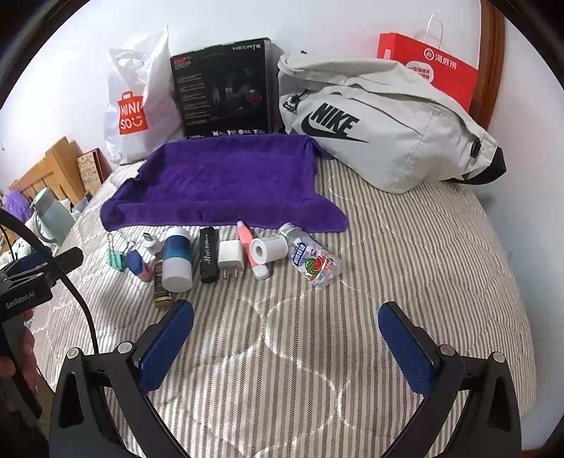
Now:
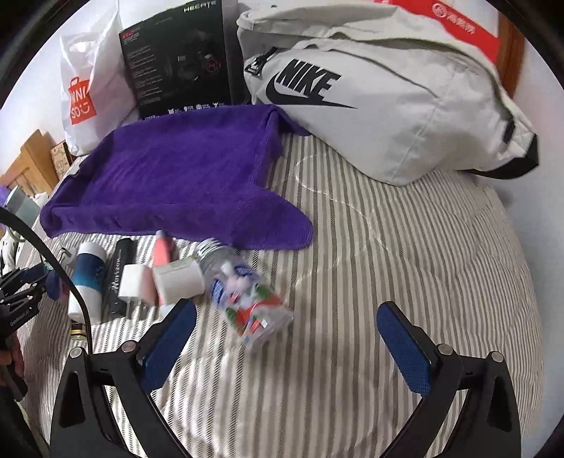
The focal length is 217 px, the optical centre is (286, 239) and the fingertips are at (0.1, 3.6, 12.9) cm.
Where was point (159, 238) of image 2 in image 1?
[242, 225]
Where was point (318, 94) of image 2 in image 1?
[343, 132]
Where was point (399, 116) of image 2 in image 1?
[397, 148]
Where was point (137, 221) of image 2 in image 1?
[222, 214]
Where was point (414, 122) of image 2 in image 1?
[406, 151]
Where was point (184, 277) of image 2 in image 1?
[277, 244]
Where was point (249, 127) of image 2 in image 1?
[289, 151]
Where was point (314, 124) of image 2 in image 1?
[339, 152]
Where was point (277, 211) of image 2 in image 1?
[326, 209]
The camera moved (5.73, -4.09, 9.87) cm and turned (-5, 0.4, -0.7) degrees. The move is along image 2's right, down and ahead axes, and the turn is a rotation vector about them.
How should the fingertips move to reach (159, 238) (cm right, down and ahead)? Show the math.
In image 1: (242, 225)
Lens distortion: too large to triangulate
Depth ≈ 17.4 cm
Right of the camera ≈ -11.6 cm
Down from the camera ≈ -0.1 cm
Offset = (right, down, depth) - fingertips = (-11.6, -0.1, 17.4) - (0.1, 3.6, 12.9) = (-11.7, -3.7, 4.5) cm
Between the fingers? no
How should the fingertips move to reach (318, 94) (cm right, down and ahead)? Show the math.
In image 1: (343, 132)
Lens distortion: too large to triangulate
Depth ≈ 20.0 cm
Right of the camera ≈ 3.5 cm
Down from the camera ≈ -16.1 cm
Offset = (right, down, depth) - fingertips = (3.5, -16.1, 20.0) - (0.1, 3.6, 12.9) = (3.4, -19.7, 7.1) cm
Between the fingers? no
